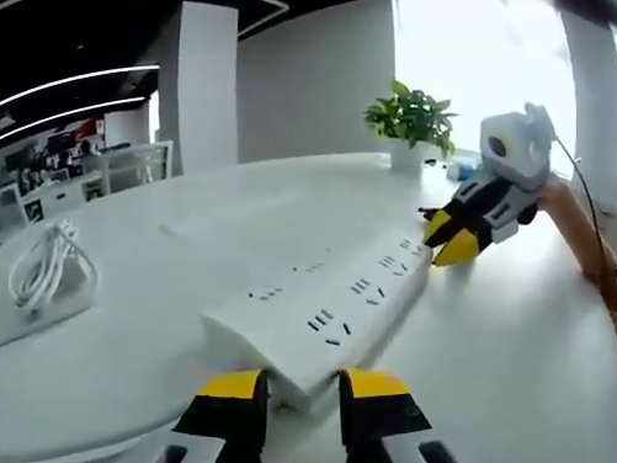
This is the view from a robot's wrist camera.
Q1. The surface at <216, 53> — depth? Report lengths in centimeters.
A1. About 227.5 cm

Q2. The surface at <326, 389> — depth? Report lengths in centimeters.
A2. About 10.8 cm

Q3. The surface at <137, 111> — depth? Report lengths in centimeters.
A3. About 445.0 cm

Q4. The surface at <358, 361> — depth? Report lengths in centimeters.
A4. About 13.0 cm

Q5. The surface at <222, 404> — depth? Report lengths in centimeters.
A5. About 7.2 cm

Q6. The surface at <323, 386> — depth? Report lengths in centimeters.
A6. About 10.6 cm

